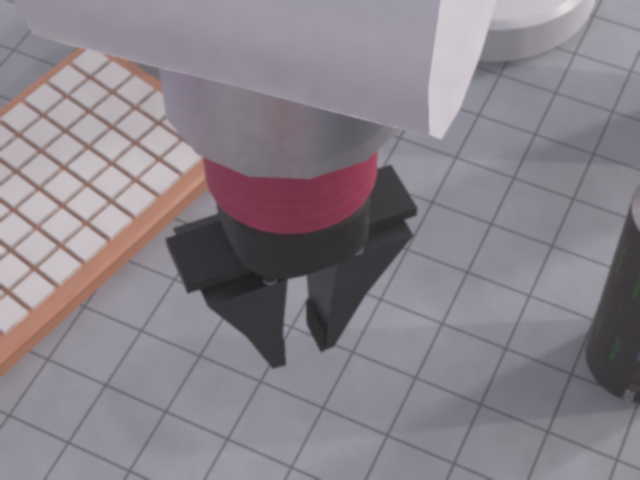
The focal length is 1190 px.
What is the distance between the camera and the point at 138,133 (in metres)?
0.685

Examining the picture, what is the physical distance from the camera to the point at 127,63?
28.35 inches

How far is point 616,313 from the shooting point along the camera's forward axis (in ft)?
1.804

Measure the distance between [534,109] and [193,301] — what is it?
0.773 feet

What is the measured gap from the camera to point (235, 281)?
43.2cm

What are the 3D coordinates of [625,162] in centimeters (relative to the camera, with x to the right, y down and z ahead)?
(17.6, -4.5, 68.5)

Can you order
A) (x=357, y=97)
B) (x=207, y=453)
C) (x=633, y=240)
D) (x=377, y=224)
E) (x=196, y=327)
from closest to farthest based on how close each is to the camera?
(x=357, y=97)
(x=377, y=224)
(x=633, y=240)
(x=207, y=453)
(x=196, y=327)

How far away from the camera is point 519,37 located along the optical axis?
0.711 m

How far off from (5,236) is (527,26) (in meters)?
0.324

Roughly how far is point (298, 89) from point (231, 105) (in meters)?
0.034

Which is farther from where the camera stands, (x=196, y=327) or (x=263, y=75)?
(x=196, y=327)

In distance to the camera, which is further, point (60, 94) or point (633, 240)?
point (60, 94)

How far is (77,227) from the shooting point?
0.648 meters

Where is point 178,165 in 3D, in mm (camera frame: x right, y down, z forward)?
(-80, -42, 670)

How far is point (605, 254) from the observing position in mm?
649

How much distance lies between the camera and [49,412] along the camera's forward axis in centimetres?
60.3

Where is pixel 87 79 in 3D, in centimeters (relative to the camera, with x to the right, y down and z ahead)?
(-13.9, -9.6, 71.4)

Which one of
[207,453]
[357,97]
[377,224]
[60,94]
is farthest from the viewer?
[60,94]

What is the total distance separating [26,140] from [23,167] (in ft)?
0.065

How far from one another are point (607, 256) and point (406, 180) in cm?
12.0

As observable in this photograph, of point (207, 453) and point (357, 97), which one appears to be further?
point (207, 453)

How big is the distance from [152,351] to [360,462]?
0.125 meters

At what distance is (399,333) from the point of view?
24.58 inches
